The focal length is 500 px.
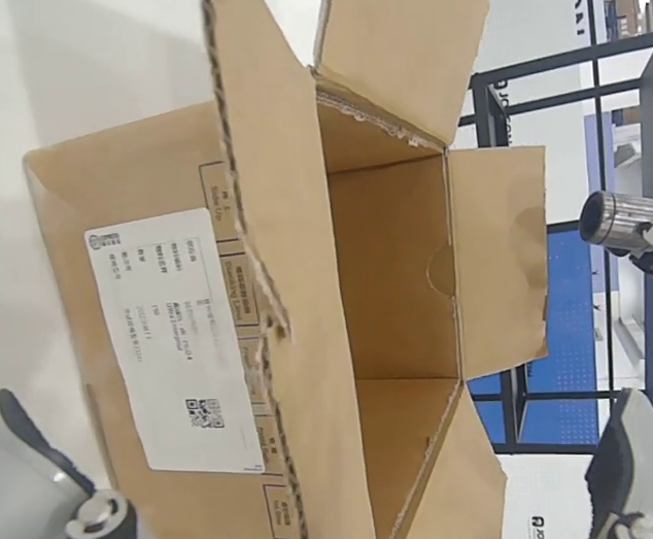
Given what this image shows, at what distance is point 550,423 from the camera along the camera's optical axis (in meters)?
3.098

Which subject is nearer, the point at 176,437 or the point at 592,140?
the point at 176,437

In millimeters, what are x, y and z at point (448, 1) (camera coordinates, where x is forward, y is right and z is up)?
(318, 73, 157)

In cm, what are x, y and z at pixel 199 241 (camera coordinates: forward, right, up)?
(23.5, -5.7, 1.2)

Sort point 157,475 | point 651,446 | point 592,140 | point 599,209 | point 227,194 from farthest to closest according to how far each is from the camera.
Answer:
1. point 592,140
2. point 599,209
3. point 157,475
4. point 227,194
5. point 651,446

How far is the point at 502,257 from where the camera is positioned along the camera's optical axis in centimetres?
51.0

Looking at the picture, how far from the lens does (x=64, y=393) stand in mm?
256

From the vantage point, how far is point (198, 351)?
0.242 metres

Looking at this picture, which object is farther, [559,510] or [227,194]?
[559,510]

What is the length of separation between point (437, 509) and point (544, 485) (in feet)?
11.381

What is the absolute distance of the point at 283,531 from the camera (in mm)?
237

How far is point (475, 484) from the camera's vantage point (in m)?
0.392

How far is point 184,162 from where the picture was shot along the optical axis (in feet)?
0.761

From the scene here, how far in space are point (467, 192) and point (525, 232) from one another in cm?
8.5

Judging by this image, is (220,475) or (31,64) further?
(31,64)

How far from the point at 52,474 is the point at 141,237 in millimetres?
176

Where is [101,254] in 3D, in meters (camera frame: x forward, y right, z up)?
(0.256, -0.110, 0.007)

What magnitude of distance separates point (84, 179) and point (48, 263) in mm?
49

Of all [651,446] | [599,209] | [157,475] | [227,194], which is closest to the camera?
[651,446]

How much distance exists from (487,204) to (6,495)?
485mm

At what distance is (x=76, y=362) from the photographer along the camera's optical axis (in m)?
0.270

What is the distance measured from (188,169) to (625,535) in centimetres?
21.3

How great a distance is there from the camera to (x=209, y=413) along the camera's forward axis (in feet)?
0.804
